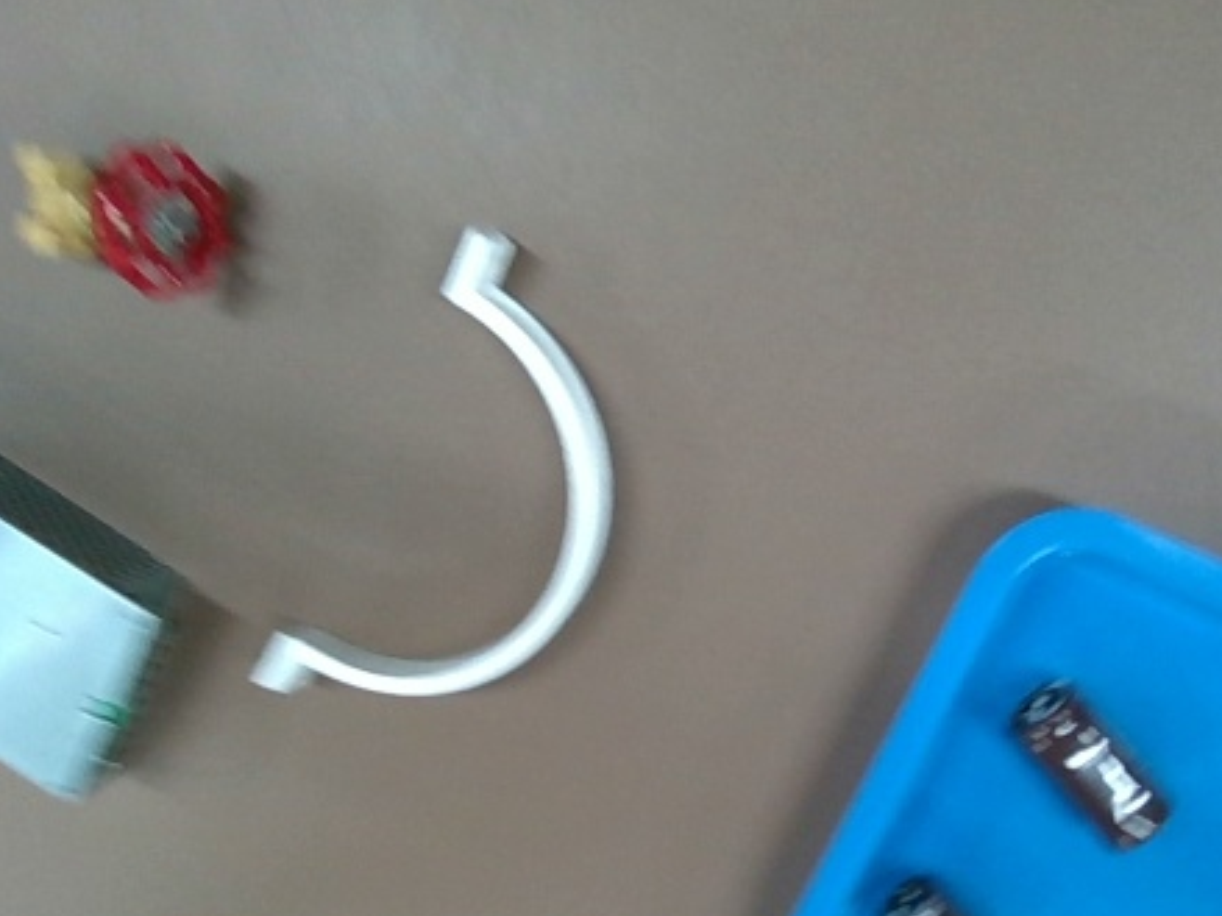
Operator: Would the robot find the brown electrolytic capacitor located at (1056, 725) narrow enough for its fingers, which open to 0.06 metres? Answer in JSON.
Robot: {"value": true}
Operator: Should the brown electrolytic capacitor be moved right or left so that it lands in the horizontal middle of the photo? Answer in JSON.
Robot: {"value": "left"}
